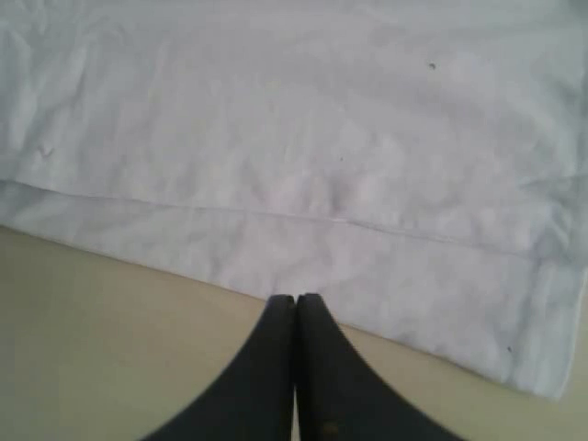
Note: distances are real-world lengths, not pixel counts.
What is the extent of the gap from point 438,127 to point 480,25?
0.181 feet

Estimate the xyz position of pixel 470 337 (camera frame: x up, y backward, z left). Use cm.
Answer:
(-6.3, -21.4, -8.4)

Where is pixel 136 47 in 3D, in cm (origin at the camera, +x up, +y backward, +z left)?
(8.5, -24.9, 8.5)

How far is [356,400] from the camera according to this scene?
71mm

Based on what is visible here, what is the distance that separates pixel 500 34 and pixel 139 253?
21.3 cm

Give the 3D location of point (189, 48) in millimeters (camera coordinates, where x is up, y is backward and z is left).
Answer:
(83, -244, 55)

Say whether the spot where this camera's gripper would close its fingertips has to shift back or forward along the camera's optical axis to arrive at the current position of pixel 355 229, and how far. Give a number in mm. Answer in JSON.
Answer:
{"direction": "forward", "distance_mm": 105}

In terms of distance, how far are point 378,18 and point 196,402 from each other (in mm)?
214

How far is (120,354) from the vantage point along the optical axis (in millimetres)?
233

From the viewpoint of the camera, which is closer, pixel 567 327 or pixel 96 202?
pixel 567 327

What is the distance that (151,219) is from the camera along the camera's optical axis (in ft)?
0.781

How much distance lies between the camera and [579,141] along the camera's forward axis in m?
0.216

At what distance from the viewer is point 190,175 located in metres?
0.238

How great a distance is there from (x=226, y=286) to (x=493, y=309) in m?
0.129

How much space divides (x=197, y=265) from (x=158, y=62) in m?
0.111

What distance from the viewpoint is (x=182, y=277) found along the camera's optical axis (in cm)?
23.3

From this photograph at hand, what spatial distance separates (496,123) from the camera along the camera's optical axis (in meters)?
0.221

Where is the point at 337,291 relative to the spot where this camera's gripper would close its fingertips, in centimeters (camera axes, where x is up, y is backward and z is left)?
(-1.0, -10.3, -2.1)

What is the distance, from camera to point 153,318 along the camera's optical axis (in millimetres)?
233

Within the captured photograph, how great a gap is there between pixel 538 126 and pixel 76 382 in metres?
0.263

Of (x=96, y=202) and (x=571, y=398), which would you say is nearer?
(x=571, y=398)

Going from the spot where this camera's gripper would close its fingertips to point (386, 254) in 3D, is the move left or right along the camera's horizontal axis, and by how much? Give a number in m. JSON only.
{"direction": "right", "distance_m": 0.044}

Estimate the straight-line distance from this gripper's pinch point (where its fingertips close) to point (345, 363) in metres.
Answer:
0.038

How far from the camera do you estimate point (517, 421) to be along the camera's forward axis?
0.680 ft
